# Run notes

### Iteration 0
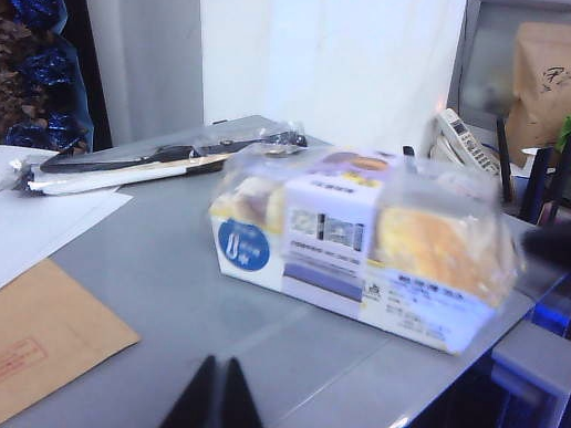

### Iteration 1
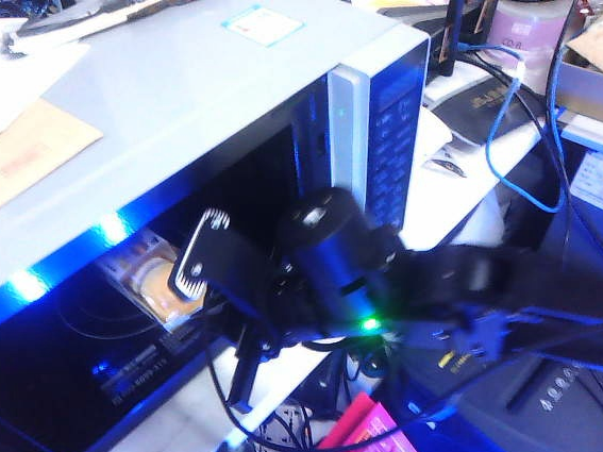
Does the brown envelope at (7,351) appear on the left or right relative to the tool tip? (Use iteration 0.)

Left.

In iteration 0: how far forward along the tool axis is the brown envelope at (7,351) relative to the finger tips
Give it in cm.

8 cm.

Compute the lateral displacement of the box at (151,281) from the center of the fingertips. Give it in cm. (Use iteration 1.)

12 cm to the left.

